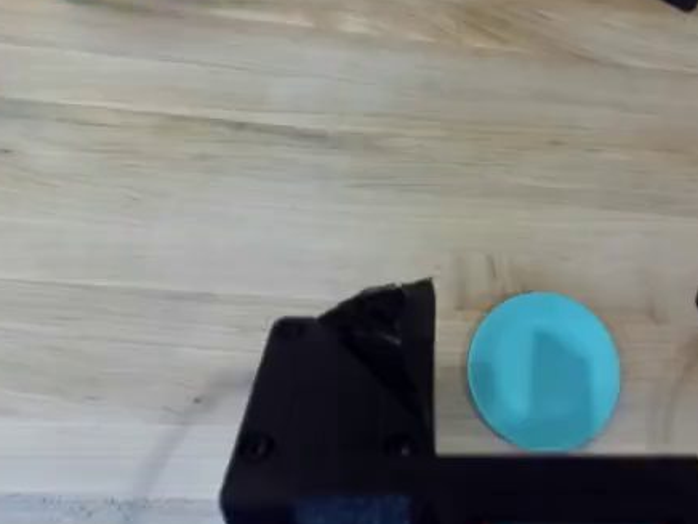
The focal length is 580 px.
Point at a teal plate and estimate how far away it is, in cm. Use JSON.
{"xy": [545, 372], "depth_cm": 43.3}
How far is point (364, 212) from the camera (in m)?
0.451
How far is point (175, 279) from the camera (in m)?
0.420
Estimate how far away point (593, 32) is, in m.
0.522
